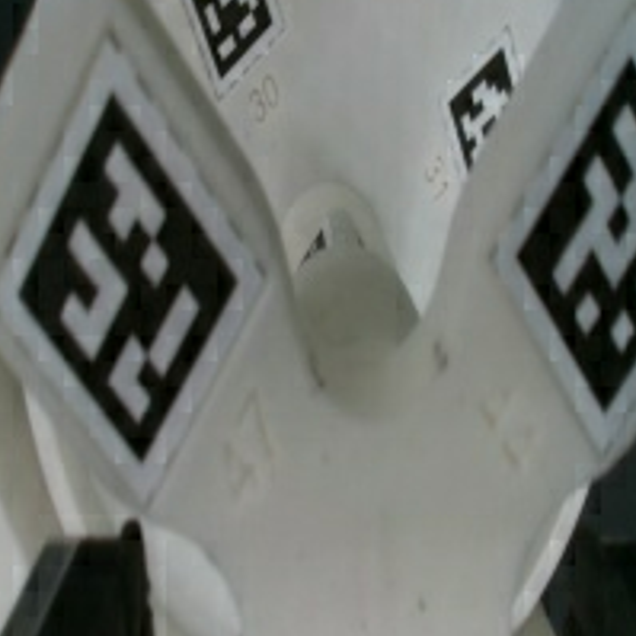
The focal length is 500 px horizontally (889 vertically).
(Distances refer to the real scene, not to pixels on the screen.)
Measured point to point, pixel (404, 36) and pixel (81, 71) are 0.124 meters apart.
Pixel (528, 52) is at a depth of 0.169 meters.
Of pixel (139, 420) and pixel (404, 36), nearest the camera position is pixel (139, 420).
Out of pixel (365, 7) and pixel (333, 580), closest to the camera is pixel (333, 580).
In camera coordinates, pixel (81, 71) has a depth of 0.064 meters.
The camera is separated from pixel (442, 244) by 0.180 meters.
